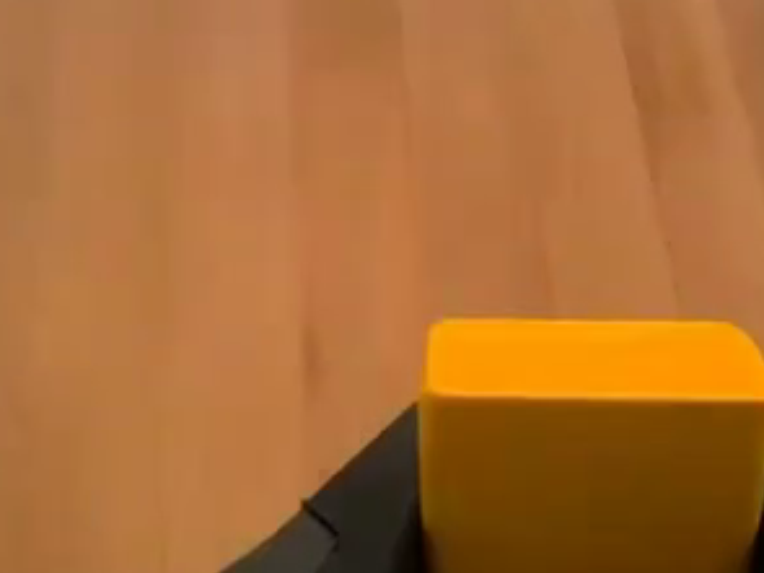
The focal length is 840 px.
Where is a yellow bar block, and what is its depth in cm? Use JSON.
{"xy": [594, 421], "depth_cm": 7.2}
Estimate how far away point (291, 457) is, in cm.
30.1
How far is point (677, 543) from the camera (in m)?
0.07
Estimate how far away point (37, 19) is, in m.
0.35
